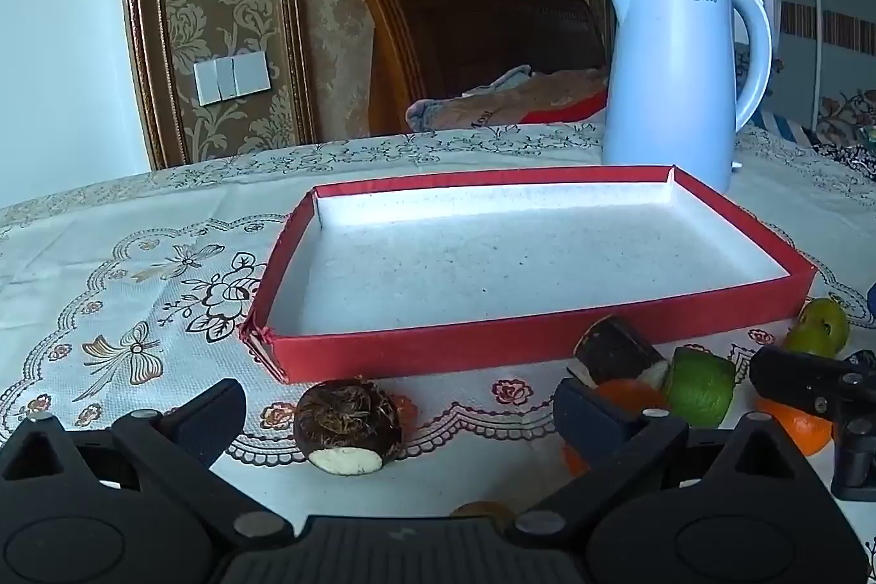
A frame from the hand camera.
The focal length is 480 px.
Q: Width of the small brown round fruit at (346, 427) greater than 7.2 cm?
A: no
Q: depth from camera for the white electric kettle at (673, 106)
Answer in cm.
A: 38.5
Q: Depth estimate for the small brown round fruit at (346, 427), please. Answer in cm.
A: 17.0
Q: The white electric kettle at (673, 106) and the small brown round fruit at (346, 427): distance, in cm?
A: 41.3
